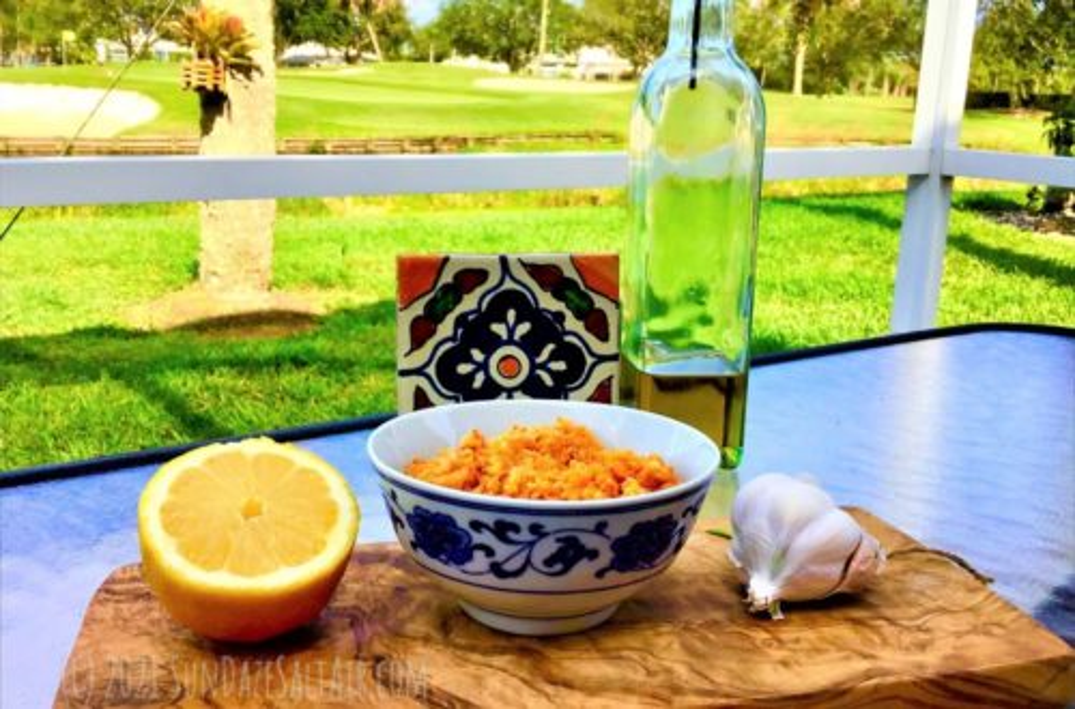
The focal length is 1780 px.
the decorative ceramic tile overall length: 0.100 m.
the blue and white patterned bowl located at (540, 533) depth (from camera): 0.604 m.
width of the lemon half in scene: 0.071 m.
